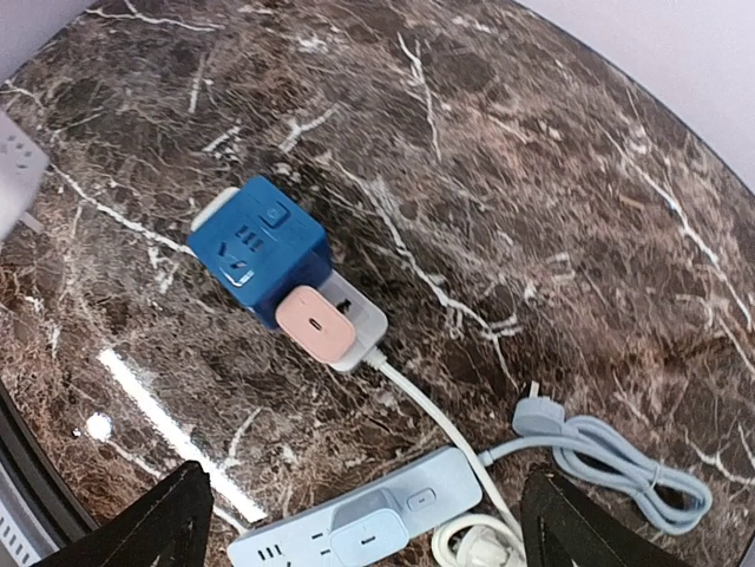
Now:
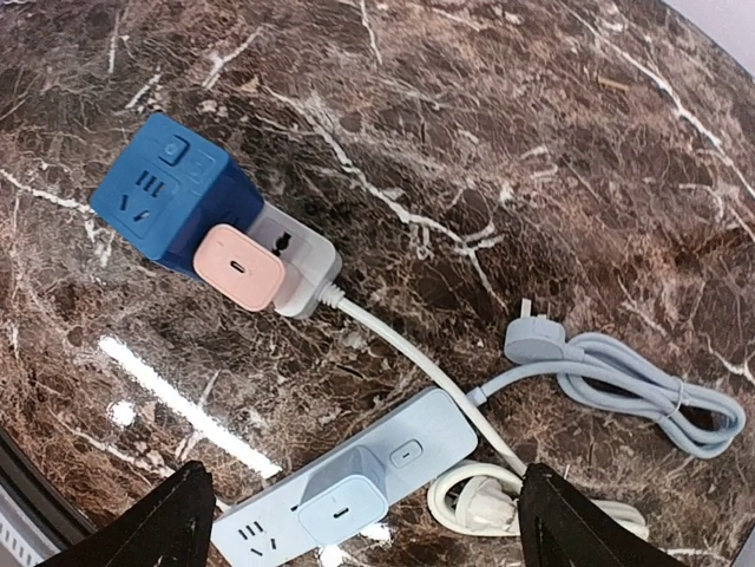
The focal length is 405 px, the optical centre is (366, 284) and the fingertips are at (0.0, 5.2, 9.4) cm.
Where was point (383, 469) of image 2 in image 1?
[400, 511]
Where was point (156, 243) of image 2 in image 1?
[250, 293]
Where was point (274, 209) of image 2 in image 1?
[339, 277]
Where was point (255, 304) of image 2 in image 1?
[325, 357]
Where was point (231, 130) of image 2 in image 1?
[302, 196]
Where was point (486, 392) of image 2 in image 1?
[493, 456]
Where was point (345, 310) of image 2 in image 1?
[385, 372]
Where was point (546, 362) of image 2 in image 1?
[546, 436]
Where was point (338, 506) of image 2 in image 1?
[367, 534]
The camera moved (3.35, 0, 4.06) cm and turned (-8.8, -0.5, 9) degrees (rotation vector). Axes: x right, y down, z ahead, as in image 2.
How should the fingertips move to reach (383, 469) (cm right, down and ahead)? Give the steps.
In image 1: (400, 511)
Lens distortion: too large to triangulate
Depth ≈ 20.3 cm
Right of the camera ≈ 0.9 cm
Down from the camera ≈ 10.0 cm
Offset = (right, down, depth) - fingertips = (0.9, 10.0, 20.3) - (0.0, 5.2, 9.4) = (0.9, 4.8, 10.9) cm
Would closing now pinch that exact spot? no
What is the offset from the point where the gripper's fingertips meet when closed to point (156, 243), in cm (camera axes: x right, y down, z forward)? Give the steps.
In image 1: (250, 293)
Lens distortion: too large to triangulate
Depth ≈ 16.0 cm
Right of the camera ≈ -9.2 cm
Down from the camera ≈ -1.8 cm
Offset = (right, down, depth) - fingertips = (-9.2, -1.8, 16.0) - (0.0, 5.2, 9.4) = (-9.2, -7.0, 6.6) cm
Would closing now pinch that exact spot? no
